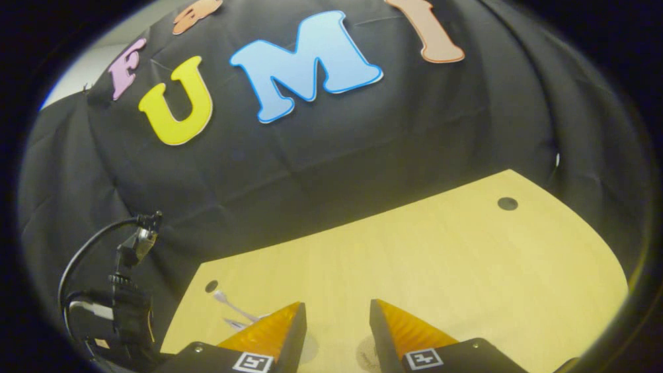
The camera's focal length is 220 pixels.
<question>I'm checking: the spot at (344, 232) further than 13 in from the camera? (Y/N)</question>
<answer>Y</answer>
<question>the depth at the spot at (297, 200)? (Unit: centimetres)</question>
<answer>approximately 65.1 cm</answer>
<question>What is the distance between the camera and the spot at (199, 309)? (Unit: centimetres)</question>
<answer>approximately 42.2 cm</answer>
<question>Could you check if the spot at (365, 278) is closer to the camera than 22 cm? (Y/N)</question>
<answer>N</answer>
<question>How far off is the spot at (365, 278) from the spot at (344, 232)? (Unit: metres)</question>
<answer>approximately 0.194 m</answer>
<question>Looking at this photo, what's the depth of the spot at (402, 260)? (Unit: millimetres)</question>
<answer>approximately 383 mm</answer>
